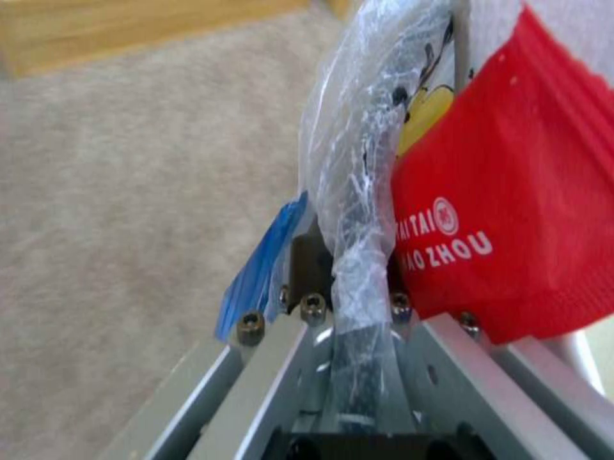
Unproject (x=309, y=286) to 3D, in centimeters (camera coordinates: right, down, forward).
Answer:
(0.1, 1.5, 11.0)

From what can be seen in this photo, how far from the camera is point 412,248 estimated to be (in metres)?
0.11

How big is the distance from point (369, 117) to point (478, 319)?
0.06 metres

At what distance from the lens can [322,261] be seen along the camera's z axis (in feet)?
0.37

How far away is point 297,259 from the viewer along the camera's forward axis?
117 mm

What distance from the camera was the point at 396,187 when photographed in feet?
0.36

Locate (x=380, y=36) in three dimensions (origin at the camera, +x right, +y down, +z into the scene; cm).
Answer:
(2.7, -5.4, 11.5)

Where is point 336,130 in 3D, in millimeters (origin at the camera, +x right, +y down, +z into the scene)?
(11, -28, 117)

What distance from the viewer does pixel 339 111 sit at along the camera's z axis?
0.12 metres

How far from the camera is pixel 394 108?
111mm

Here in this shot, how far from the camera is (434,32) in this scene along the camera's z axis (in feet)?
0.34

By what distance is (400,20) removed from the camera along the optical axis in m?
0.11

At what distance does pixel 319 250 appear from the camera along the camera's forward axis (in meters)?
0.12
